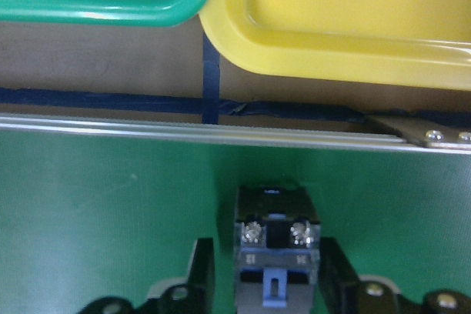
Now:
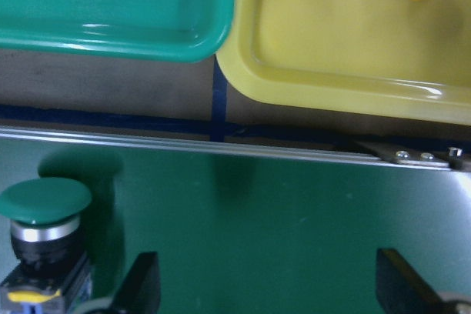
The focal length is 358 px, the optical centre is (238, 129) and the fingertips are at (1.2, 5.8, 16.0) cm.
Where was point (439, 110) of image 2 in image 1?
out of view
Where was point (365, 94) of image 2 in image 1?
[387, 59]
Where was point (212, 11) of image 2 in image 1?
out of view
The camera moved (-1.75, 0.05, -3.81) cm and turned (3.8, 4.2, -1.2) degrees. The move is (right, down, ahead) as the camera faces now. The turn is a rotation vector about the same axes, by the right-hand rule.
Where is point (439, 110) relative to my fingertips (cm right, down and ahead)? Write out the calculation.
In image 1: out of view, so can't triangulate
Depth ≈ 23.0 cm
Right of the camera = (x - centre x) * depth / focal length = (439 - 238) * 23.0 / 358 = 12.9 cm
Down from the camera = (y - centre y) * depth / focal length = (110 - 129) * 23.0 / 358 = -1.2 cm
From the fingertips = (right, down, depth) - fingertips = (12.9, -1.2, 23.0) - (1.2, 5.8, 16.0) = (11.7, -7.0, 7.0) cm
Between the fingers? no
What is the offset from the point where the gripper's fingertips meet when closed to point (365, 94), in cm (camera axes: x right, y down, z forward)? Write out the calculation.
In image 1: (387, 59)
Lens distortion: small
With the camera's turn undone = (387, 59) rotated by (-3.8, -4.2, 1.2) degrees = (357, 88)
Parallax in x = 357 - 365 = -8 px, too small to triangulate
Depth ≈ 22.5 cm
Right of the camera = (x - centre x) * depth / focal length = (365 - 238) * 22.5 / 358 = 8.0 cm
Down from the camera = (y - centre y) * depth / focal length = (94 - 129) * 22.5 / 358 = -2.2 cm
From the fingertips = (right, down, depth) - fingertips = (8.0, -2.2, 22.5) - (1.2, 5.8, 16.0) = (6.8, -8.0, 6.5) cm
Between the fingers? no
